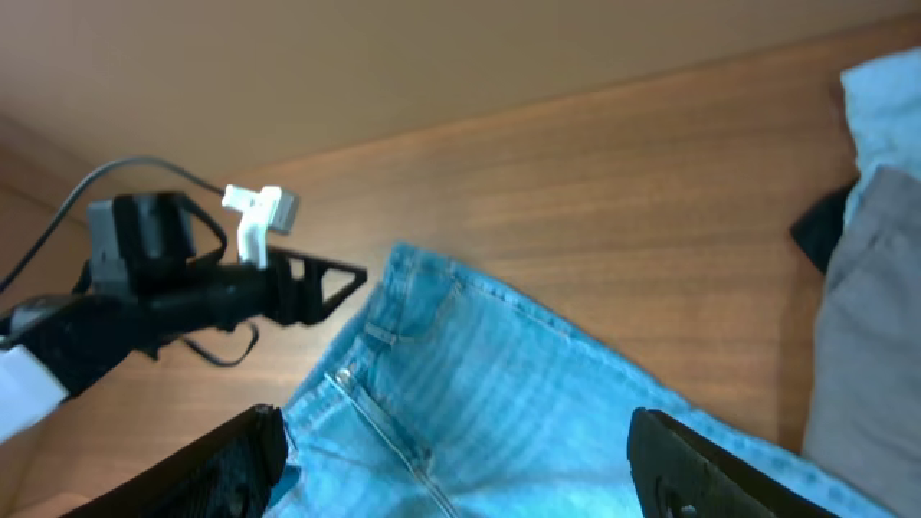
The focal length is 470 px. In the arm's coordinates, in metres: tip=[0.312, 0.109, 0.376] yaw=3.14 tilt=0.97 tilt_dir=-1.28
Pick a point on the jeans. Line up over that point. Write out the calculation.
Jeans: pixel (458, 410)
Going straight down, the gripper lands at: (623, 485)
Offset right in the image ≈ -0.159 m
Offset up in the image ≈ 0.074 m
Image right, in the arm's axes = (cos(yaw), sin(yaw)) = (cos(3.14), sin(3.14)) = (-1.000, 0.002)
Image up, in the arm's axes = (-sin(yaw), cos(yaw)) = (-0.002, -1.000)
Move = offset right · image right + offset up · image up = -0.159 · (-1.000, 0.002) + 0.074 · (-0.002, -1.000) = (0.159, -0.074) m
Goal = tip + move = (0.312, 0.109) + (0.159, -0.074) = (0.471, 0.035) m
Distance to move = √(0.159² + (-0.074)²) = 0.175 m
Lined up already (within 0.02 m)? 0.175 ≥ 0.02, so no
